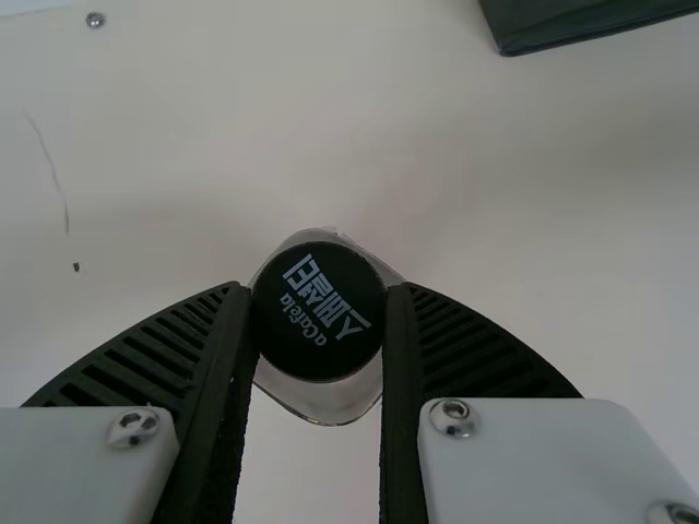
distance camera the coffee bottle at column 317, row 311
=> 12.0 centimetres.
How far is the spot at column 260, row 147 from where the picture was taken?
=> 32.2 centimetres.
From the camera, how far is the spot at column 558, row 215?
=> 31.9 centimetres.
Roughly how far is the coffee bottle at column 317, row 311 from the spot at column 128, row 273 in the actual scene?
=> 22.7 centimetres.
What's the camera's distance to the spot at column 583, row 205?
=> 32.2 centimetres.
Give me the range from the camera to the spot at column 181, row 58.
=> 33.8 centimetres.
